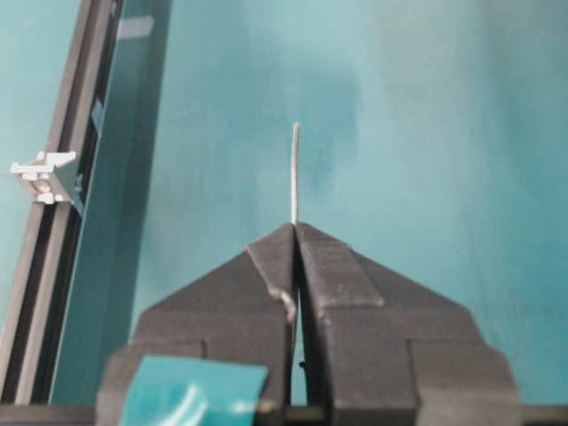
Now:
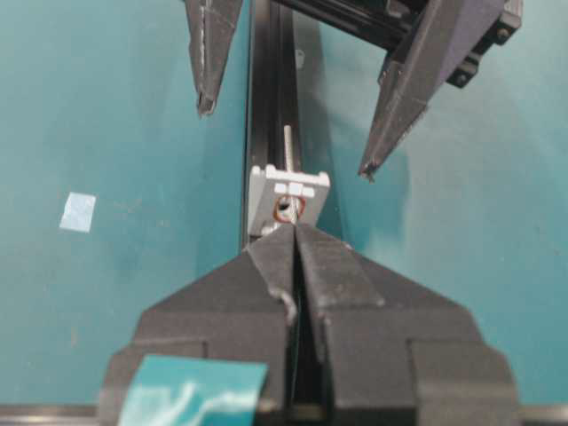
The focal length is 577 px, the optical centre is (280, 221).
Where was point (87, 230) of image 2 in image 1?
out of view
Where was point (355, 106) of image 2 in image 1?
[187, 62]
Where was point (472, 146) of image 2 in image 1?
[284, 82]
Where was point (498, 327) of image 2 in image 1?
[254, 236]
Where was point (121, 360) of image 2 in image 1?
on the gripper
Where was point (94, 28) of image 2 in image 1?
out of view
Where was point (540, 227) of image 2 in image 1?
[322, 149]
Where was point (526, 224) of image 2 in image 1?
[310, 148]
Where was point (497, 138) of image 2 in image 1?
[312, 69]
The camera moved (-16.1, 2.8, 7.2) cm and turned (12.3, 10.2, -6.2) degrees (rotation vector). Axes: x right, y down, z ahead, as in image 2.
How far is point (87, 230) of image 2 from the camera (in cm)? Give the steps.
In image 1: out of view, so can't triangulate
Estimated depth ≈ 21.5 cm
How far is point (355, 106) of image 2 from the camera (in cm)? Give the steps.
In image 1: (187, 62)
Lens distortion: small
Without the rotation = (187, 62) rotated by (-12.3, -10.2, 6.2) degrees = (94, 171)
Parallax in x = 94 - 355 = -261 px
Pixels from centre = 94 - 280 = -186 px
Depth = (focal length * move right - pixels from centre * move ahead) / parallax = (577 * (-16.1) - (-186) * 7.2) / (-261) = (-9289.7 - (-1339.2)) / (-261) = -7950.5 / (-261) = 30.5 cm
